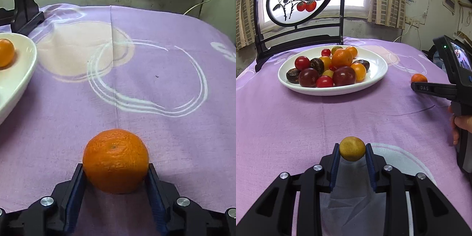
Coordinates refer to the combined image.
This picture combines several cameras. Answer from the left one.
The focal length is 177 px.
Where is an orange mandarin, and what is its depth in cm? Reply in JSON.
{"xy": [115, 160], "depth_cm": 10.0}
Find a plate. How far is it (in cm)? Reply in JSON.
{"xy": [15, 92], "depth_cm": 12.5}
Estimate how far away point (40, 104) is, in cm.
16.4
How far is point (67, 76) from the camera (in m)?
0.191
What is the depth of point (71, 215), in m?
0.075
